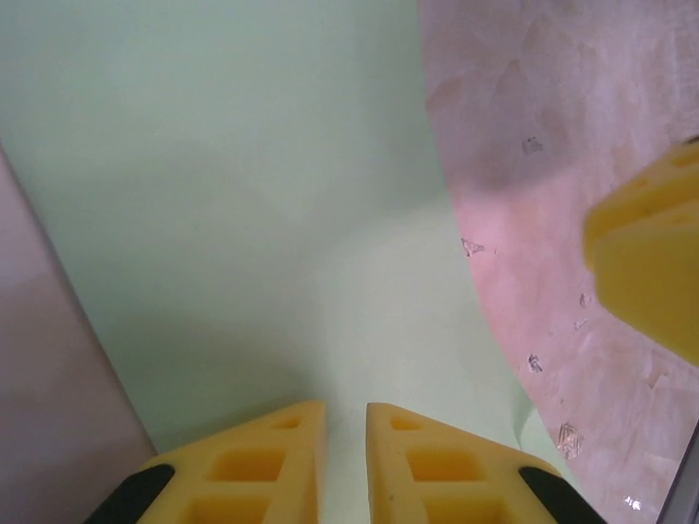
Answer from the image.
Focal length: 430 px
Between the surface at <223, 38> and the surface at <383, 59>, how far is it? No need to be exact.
A string stretched from the surface at <383, 59> to the surface at <223, 38> would measure 4 centimeters.
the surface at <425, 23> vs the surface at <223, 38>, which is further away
Measured from the camera, the farther of the surface at <425, 23> and the surface at <223, 38> is the surface at <425, 23>.
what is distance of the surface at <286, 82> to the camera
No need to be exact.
Seen from the camera, the surface at <286, 82> lies at a depth of 9 centimeters.
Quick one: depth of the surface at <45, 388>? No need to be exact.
Relative to the camera, the surface at <45, 388> sits at a depth of 7 centimeters.
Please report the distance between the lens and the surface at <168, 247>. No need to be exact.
Relative to the camera, the surface at <168, 247> sits at a depth of 8 centimeters.
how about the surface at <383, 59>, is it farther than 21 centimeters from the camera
No.
